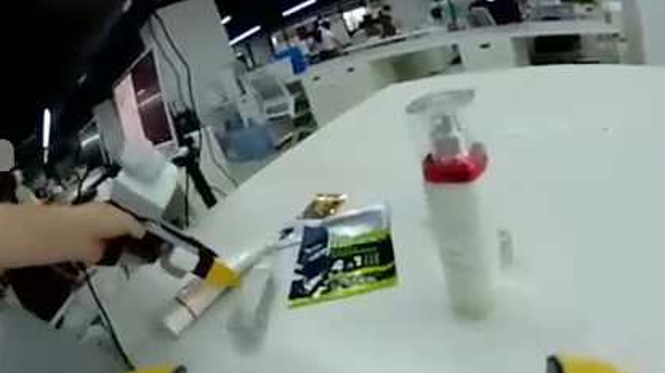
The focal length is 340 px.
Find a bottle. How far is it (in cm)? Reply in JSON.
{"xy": [455, 160], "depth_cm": 19.2}
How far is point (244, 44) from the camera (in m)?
4.909
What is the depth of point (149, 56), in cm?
53.8
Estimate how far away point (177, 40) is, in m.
3.612
